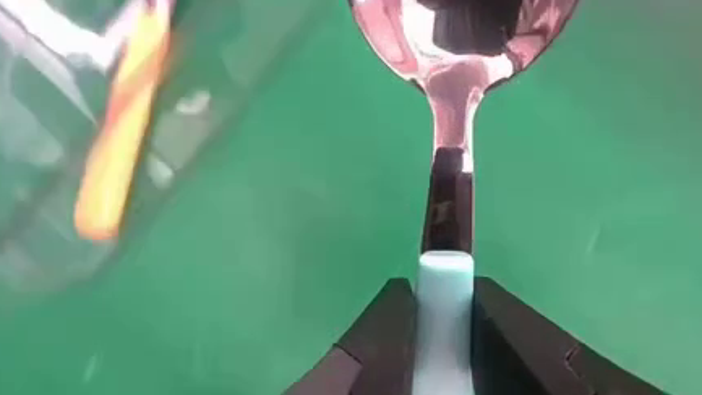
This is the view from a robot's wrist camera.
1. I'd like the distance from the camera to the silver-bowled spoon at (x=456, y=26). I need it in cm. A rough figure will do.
It's roughly 9 cm from the lens.
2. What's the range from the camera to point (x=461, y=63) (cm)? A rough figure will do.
About 9 cm.
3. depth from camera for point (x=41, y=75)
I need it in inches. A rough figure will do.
10 in, roughly.
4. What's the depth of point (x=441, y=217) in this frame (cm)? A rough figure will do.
About 9 cm from the camera.
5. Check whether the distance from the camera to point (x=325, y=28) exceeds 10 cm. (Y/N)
Y.
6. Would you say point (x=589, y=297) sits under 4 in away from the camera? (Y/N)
N.
